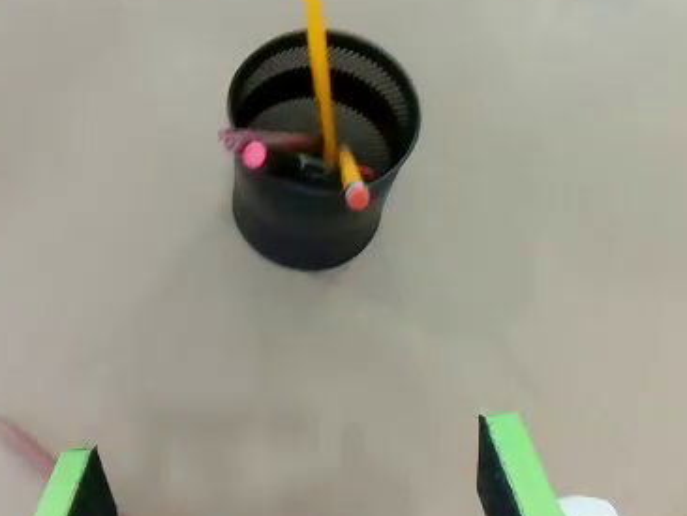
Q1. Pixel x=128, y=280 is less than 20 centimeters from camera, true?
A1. No.

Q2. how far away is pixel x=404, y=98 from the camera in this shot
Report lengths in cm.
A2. 29.8 centimeters.

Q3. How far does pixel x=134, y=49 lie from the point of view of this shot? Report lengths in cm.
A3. 39.7 centimeters.

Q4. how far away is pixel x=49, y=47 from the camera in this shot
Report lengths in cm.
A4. 39.1 centimeters.

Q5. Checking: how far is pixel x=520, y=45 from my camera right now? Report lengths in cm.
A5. 43.5 centimeters.

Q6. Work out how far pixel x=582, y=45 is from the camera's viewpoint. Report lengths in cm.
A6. 44.3 centimeters.

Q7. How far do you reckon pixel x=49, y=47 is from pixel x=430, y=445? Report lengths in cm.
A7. 33.0 centimeters.

